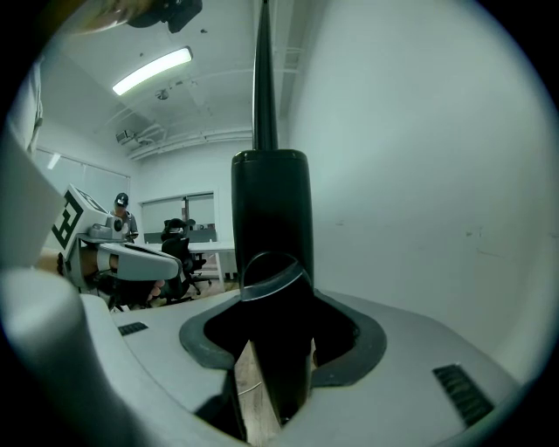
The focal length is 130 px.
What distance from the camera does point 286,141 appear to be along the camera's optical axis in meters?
2.520

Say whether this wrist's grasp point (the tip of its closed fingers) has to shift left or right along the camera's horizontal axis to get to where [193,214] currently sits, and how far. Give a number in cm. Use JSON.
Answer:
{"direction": "left", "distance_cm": 187.1}

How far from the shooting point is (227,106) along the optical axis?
207.5 centimetres

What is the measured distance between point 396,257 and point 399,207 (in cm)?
19.1

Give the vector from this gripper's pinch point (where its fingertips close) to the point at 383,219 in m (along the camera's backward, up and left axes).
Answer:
(-0.376, 0.071, -0.442)

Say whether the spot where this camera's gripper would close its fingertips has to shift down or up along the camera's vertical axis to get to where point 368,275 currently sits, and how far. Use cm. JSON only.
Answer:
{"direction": "down", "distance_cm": 21.0}

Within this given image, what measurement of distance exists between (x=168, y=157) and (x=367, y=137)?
368.2 cm

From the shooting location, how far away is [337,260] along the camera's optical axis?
91.1 cm

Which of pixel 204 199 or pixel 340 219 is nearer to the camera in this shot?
pixel 340 219

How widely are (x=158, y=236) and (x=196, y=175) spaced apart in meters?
1.661

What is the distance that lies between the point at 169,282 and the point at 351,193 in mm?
1827

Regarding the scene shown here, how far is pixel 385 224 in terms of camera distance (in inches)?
18.41

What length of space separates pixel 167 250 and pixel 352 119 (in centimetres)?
180.1

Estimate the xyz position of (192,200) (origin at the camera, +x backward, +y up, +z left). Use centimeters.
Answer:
(-252.1, 50.4, 190.2)

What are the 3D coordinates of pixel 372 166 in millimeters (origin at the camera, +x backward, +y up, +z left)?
(-508, 263, -419)

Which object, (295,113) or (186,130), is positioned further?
(186,130)

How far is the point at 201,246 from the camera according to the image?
2.005m

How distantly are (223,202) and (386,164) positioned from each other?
8.540 ft

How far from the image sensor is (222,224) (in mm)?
2498

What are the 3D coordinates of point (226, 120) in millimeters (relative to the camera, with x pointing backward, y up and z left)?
(-2390, 2296, 1210)

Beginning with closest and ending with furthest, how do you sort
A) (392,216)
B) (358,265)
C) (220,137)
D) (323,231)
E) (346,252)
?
(392,216) < (358,265) < (346,252) < (323,231) < (220,137)

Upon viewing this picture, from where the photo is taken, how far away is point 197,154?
7.795 feet

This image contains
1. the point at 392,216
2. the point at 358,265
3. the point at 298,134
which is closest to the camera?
the point at 392,216

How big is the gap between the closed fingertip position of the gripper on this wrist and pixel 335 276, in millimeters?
998

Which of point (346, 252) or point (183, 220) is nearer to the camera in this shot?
point (346, 252)

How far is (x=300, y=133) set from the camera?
1647 mm

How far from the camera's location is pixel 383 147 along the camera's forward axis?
419 millimetres
